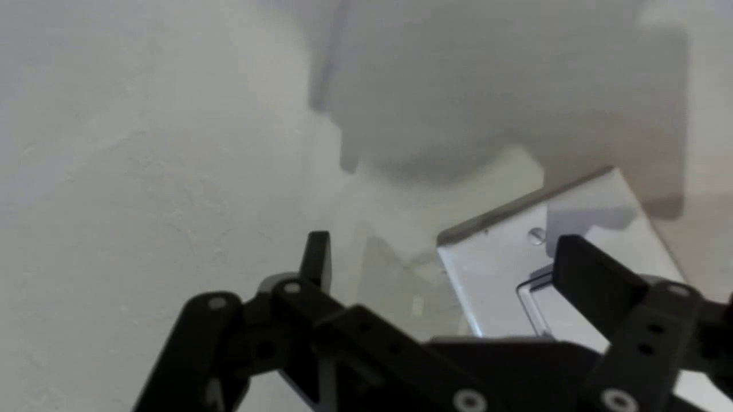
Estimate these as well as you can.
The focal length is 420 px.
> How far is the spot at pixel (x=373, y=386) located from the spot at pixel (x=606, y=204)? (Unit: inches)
The vector from the spot at pixel (x=373, y=386) to the spot at pixel (x=606, y=204) has a length of 5.1 in.
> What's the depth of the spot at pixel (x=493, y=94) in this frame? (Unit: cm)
The camera sees the spot at pixel (x=493, y=94) at a depth of 19.5 cm.
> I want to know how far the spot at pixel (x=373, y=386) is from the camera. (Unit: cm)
From where the picture was taken, the spot at pixel (x=373, y=386) is about 8.1 cm away.
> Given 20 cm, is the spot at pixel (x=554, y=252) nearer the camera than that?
yes
